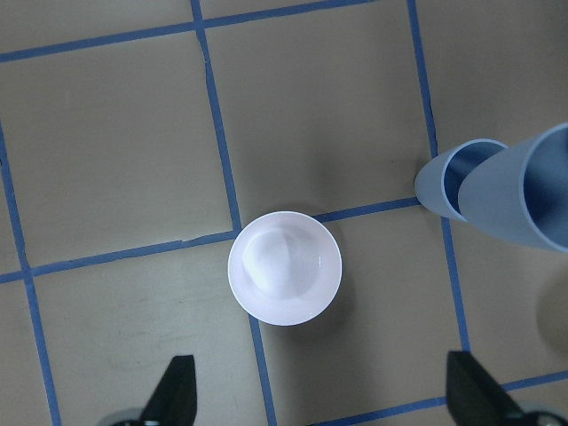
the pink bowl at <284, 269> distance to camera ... 472 mm.
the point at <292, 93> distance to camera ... 467 mm.
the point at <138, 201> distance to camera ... 467 mm.
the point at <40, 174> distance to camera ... 459 mm.
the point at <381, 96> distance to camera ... 471 mm.
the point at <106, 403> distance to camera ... 476 mm.
